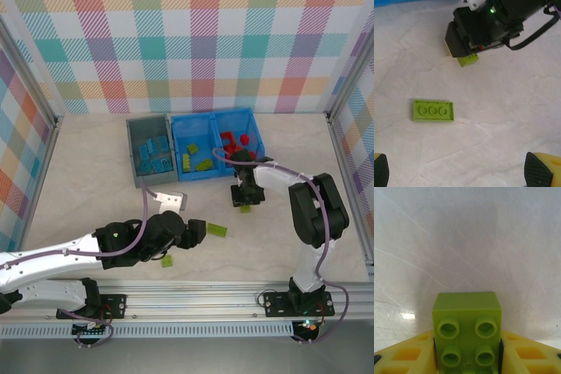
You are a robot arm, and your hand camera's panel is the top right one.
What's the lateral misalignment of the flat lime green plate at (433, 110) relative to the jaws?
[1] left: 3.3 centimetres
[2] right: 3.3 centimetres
1
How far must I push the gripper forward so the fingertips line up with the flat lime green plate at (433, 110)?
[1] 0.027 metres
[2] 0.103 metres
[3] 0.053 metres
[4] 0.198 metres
4
